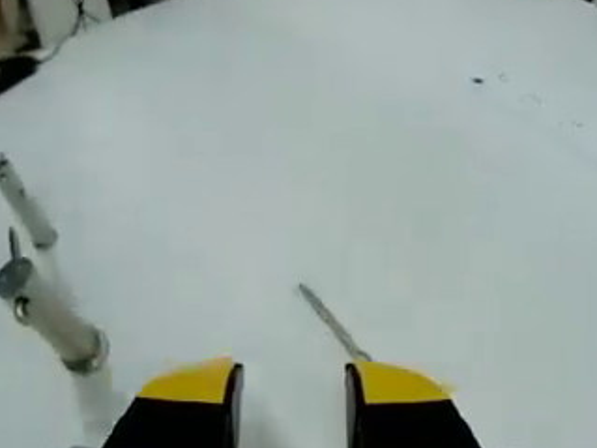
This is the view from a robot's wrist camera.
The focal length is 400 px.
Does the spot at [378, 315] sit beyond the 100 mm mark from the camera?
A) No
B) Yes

B

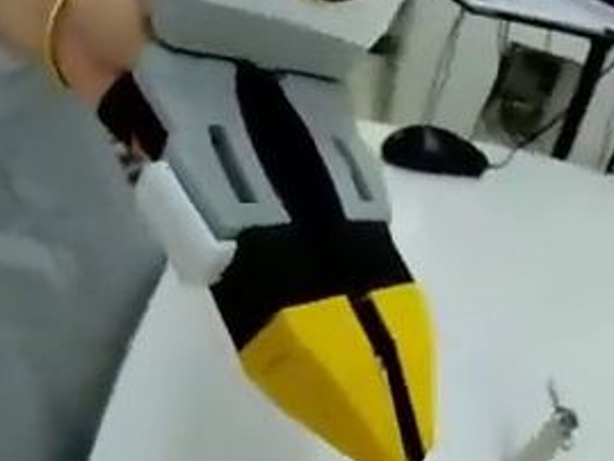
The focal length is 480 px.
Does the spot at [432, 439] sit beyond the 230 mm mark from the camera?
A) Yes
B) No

B

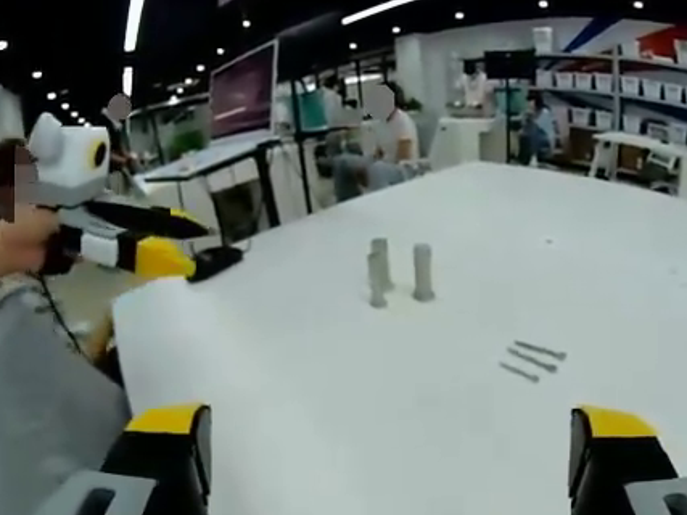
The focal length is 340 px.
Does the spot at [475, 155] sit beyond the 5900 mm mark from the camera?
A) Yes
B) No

B

